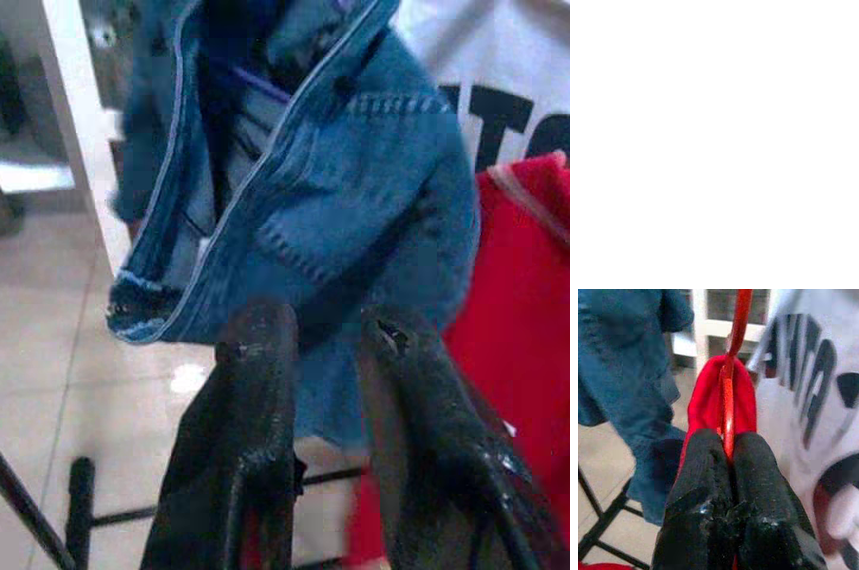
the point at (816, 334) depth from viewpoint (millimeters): 277
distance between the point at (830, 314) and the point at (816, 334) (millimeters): 27
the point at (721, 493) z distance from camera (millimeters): 62
